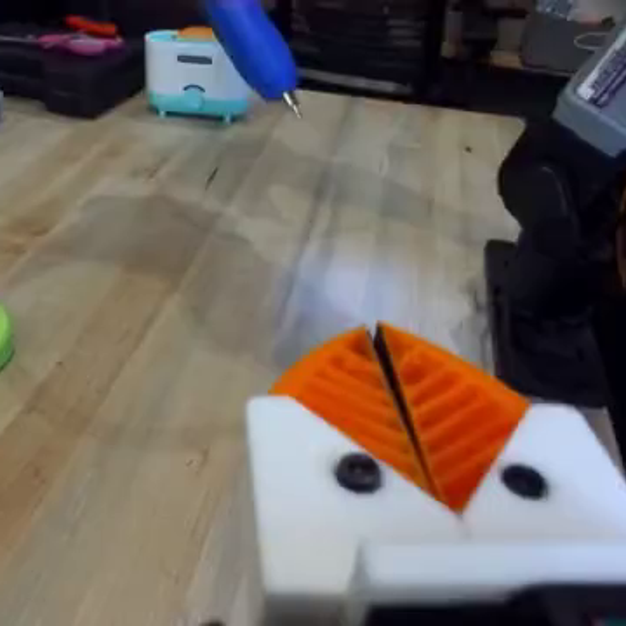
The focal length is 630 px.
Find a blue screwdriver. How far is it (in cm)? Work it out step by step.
Pixel: (247, 33)
Endpoints: (237, 67), (283, 39)
Apparent size = sqrt((283 - 237)^2 + (67 - 39)^2) = 54 px
True size: about 4.1 cm
Depth = focal length * true size / apparent size = 630 * 4.1 / 54 = 47.8 cm
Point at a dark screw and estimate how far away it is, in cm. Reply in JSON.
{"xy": [367, 479], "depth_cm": 11.3}
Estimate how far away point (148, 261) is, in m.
0.533
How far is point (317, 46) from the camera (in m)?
1.771
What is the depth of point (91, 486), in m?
0.347
